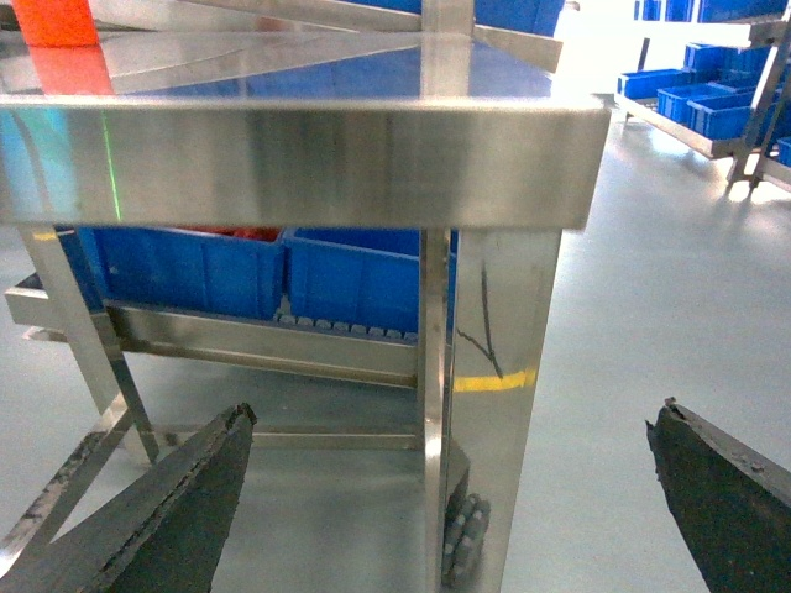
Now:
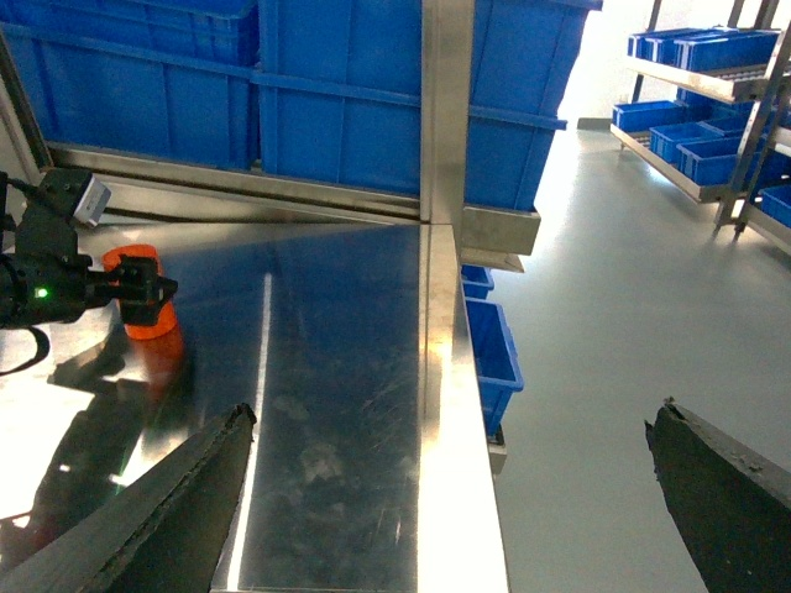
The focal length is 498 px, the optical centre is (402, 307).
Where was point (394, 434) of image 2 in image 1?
[389, 60]
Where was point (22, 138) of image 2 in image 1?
out of view
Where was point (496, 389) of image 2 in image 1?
hidden
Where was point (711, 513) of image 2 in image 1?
on the gripper
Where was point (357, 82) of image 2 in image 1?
out of view
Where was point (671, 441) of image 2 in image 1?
on the gripper
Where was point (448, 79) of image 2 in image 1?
out of view
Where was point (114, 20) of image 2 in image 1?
out of view
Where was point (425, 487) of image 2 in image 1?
[436, 70]
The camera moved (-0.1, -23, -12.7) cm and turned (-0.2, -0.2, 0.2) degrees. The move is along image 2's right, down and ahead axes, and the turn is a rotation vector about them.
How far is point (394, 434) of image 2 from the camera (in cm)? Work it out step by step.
In image 1: (389, 60)
Lens distortion: small
With the camera's turn undone = (389, 60) rotated by (0.2, 0.2, -0.2) degrees = (390, 58)
Disparity in y = 58 - 434 = -376 px
Pixels from centre = 58 - 307 = -249 px
Depth = (focal length * move down - pixels from centre * move ahead) / disparity = (498 * (-23) - (-249) * (-12.7)) / (-376) = (-11454 - 3162.3) / (-376) = -14616.3 / (-376) = 38.9 cm
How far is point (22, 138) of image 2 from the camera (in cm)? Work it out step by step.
In image 1: out of view, so can't triangulate
Depth by eye ≈ 70.8 cm
